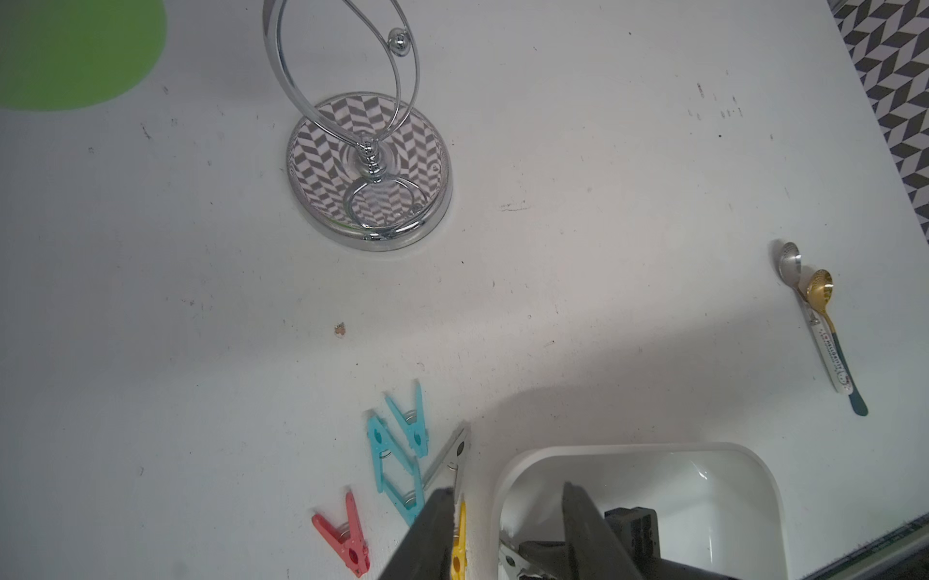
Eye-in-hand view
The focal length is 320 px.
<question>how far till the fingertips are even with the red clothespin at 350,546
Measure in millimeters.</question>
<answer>roughly 84 mm</answer>
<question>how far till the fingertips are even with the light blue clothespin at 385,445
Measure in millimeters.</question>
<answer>roughly 131 mm</answer>
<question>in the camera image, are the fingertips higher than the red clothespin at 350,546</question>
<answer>yes</answer>
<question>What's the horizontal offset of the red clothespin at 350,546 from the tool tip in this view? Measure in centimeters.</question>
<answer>10.5 cm to the left</answer>
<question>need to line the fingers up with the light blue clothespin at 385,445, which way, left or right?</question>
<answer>left</answer>
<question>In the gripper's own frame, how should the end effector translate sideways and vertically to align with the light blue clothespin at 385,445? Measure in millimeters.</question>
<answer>83 mm to the left, 134 mm down</answer>
